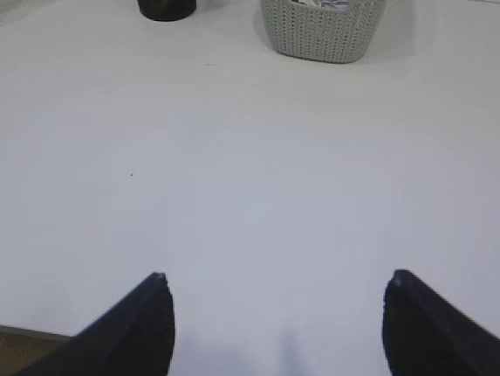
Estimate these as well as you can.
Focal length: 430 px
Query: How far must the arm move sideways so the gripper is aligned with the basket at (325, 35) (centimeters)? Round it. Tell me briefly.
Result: 6 cm right or so.
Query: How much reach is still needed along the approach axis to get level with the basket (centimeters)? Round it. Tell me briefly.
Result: 43 cm ahead.
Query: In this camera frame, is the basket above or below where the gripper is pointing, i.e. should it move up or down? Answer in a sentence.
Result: Shift up.
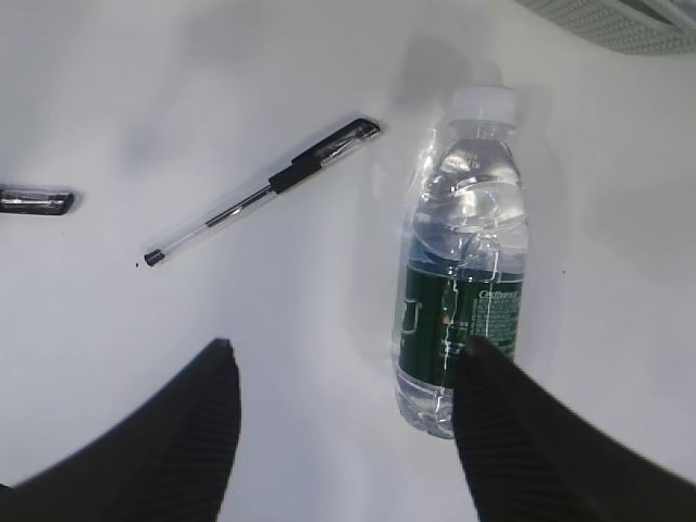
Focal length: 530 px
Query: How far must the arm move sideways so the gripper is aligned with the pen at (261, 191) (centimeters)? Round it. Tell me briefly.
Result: 4 cm left or so.
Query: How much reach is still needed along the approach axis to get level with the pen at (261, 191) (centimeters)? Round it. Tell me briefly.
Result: 19 cm ahead.
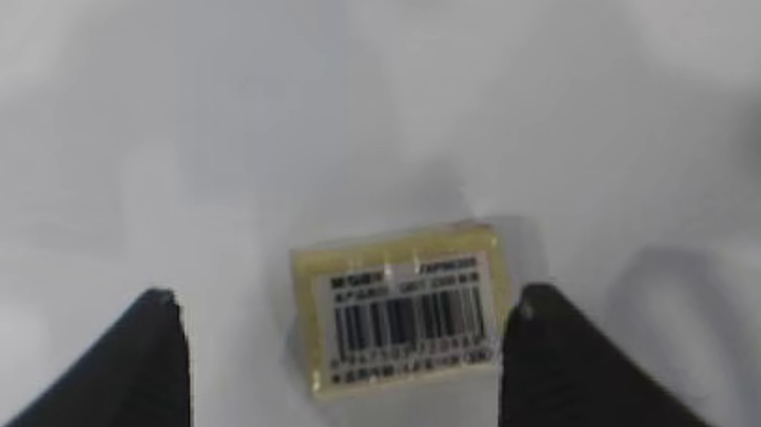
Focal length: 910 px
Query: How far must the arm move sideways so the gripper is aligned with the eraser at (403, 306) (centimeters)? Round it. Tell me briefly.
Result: 1 cm right or so.
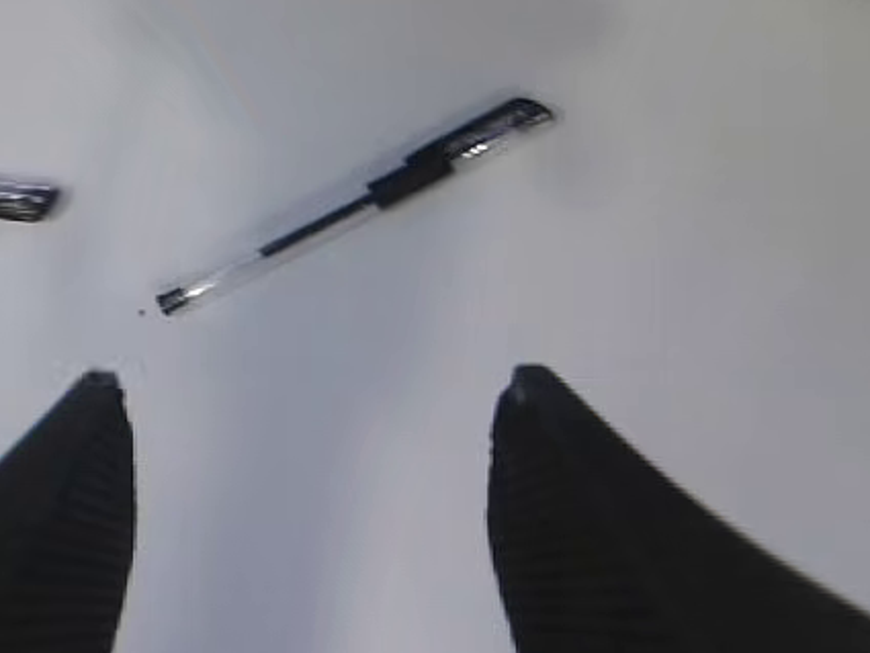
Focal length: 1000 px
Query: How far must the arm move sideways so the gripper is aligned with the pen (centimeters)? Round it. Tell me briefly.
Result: 2 cm right or so.
